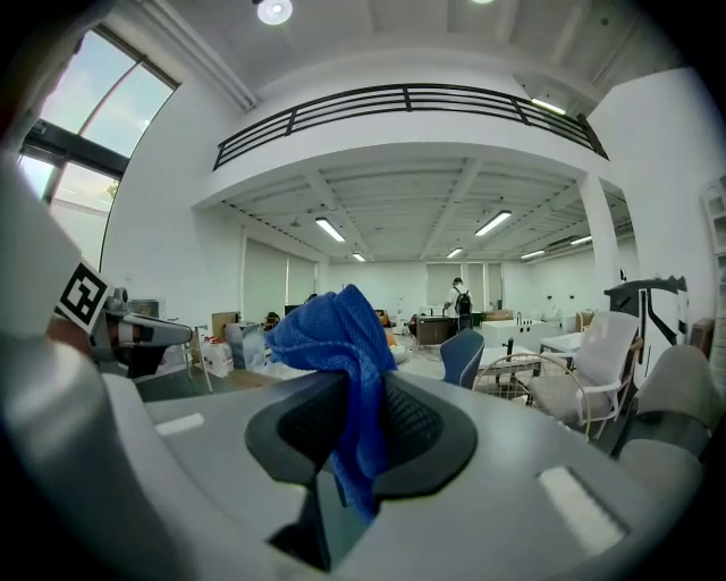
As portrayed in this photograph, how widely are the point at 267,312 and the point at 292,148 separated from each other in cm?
362.1

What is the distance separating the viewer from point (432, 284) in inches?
202.16

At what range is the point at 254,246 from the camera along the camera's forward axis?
133.97 inches

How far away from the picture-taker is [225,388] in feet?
4.899

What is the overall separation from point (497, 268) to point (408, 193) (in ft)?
13.843

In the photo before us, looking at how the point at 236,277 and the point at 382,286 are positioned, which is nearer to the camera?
the point at 236,277

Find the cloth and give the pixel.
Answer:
[340,363]

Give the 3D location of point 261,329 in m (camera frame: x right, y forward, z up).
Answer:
(-1.895, 2.787, -0.773)

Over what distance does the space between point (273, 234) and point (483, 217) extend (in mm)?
4745

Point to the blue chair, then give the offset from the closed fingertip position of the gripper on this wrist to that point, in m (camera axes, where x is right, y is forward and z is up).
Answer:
[461, 352], offset (0.541, 0.749, -0.313)

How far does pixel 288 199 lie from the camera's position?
2531mm

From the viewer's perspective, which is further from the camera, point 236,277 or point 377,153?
point 236,277

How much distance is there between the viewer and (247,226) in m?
3.010

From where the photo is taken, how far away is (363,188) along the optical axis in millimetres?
2351

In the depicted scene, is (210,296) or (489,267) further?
(489,267)

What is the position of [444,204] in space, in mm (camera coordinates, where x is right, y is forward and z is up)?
(1357, 2659, 1430)

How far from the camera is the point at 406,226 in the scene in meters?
3.740

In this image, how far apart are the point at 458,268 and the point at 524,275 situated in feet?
7.270

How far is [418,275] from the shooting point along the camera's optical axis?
5.277m
